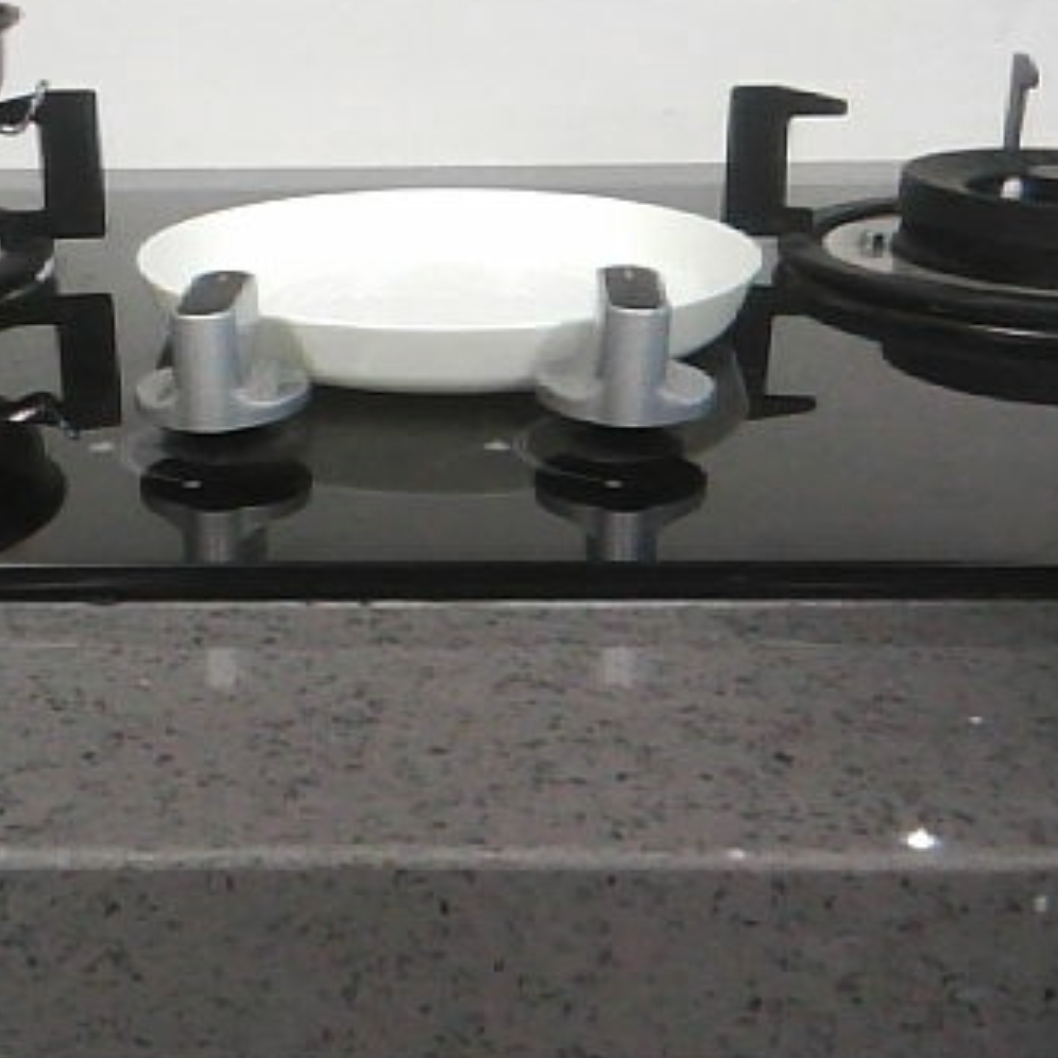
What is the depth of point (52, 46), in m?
0.77
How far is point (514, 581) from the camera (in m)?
0.31
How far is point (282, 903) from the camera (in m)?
0.23
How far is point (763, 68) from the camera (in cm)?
76.4
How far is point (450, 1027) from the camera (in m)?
0.24
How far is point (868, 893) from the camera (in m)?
0.23
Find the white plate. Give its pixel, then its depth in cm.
(463, 304), 27.2 cm
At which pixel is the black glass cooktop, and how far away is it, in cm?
(100, 444), 83.7 cm
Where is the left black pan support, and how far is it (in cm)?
(1, 301), 49.2 cm
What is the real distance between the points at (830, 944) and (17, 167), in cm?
66.3
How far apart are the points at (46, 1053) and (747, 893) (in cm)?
11.1
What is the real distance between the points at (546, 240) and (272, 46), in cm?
28.9
